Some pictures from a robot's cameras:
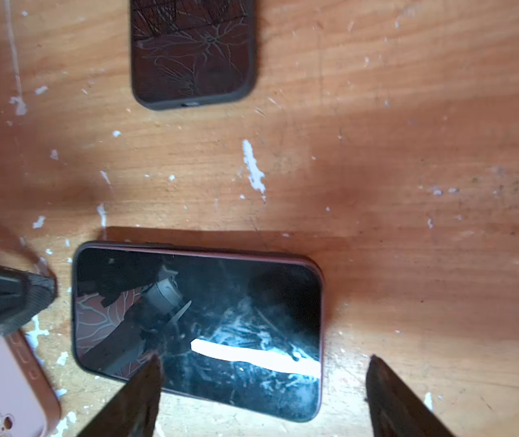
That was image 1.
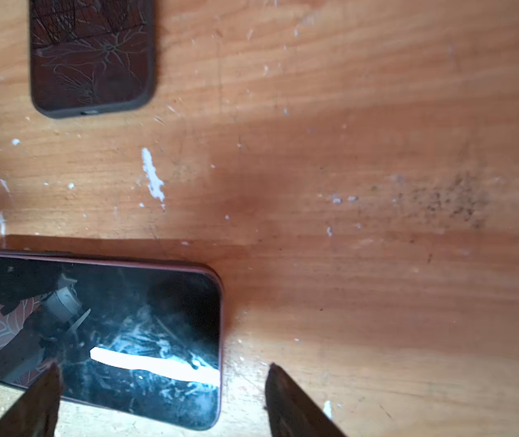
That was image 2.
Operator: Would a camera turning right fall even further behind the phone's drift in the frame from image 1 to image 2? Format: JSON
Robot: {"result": "yes"}
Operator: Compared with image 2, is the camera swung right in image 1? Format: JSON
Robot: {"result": "no"}
